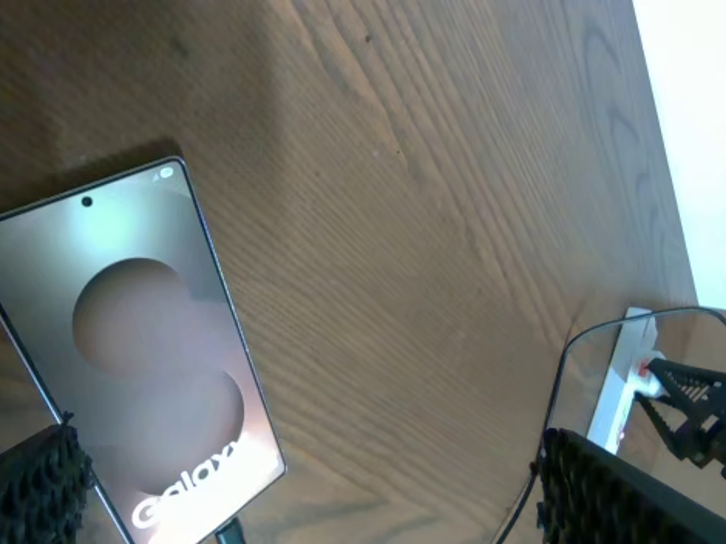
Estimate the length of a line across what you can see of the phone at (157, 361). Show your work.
Real size ≈ 7.7 cm
Endpoints: (45, 400), (241, 332)
Size in the image = sqrt((241 - 45)^2 + (400 - 332)^2) = 207 px
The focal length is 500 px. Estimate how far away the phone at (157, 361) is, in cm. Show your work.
Distance = focal length * real size / size in the image = 500 * 7.7 / 207 = 18.6 cm
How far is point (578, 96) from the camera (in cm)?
44.8
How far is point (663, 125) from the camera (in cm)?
63.6
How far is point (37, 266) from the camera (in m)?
0.159
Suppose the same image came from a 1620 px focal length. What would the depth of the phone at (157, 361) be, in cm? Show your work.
Distance = focal length * real size / size in the image = 1620 * 7.7 / 207 = 60.3 cm
